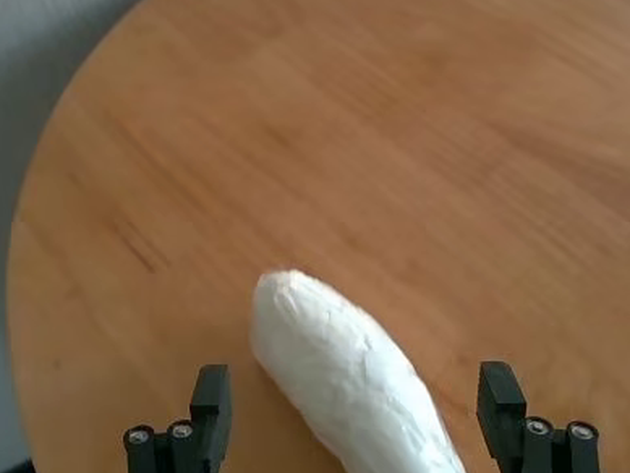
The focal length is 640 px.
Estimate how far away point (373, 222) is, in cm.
32.9
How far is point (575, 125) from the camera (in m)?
0.359
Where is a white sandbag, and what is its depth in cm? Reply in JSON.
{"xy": [334, 362], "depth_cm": 23.6}
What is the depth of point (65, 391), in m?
0.285
